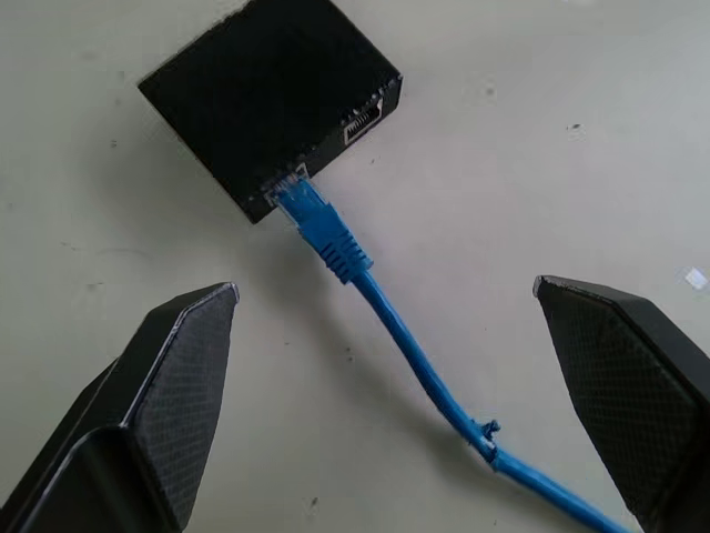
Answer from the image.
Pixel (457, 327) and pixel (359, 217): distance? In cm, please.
about 4.4 cm
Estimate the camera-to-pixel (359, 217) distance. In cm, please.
about 13.7 cm
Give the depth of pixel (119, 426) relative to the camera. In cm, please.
about 5.7 cm
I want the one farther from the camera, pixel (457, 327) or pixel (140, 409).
pixel (457, 327)
